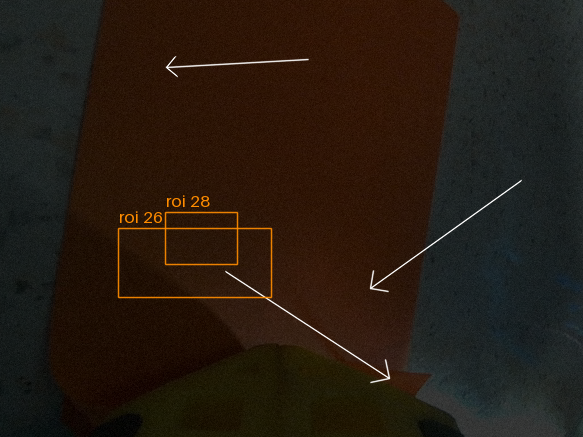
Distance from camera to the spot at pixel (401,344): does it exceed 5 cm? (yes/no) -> Yes.
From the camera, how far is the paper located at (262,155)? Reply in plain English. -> 8.7 cm, roughly.
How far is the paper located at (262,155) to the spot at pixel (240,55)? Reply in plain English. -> Straight line: 1.9 cm.
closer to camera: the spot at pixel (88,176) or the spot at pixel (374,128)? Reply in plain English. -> It looks like the spot at pixel (88,176) is nearer.
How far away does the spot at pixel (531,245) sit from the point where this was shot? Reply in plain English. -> I'd estimate 19.6 cm.
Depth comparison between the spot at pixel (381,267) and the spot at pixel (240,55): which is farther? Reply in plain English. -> The spot at pixel (381,267) is further away.
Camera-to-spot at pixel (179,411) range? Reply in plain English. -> That's 6.7 cm.
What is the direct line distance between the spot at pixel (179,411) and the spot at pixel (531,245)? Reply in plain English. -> Looks like 17.8 cm.
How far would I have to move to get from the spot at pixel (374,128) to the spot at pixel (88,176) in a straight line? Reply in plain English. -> Around 7.1 cm, point to point.
